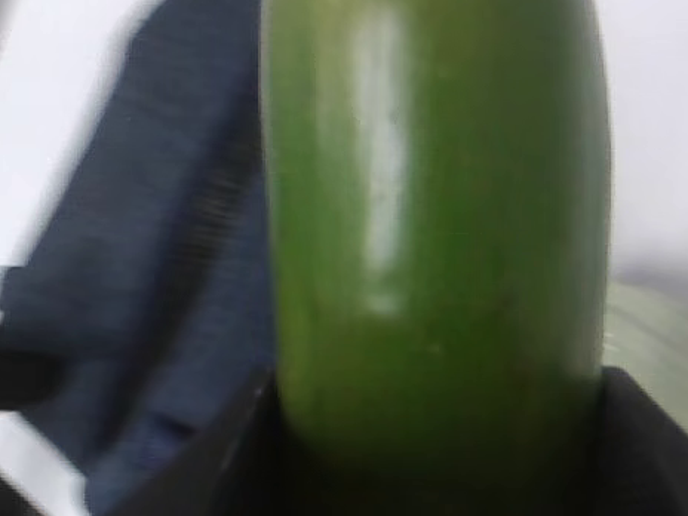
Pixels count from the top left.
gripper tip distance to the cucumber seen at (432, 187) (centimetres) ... 5
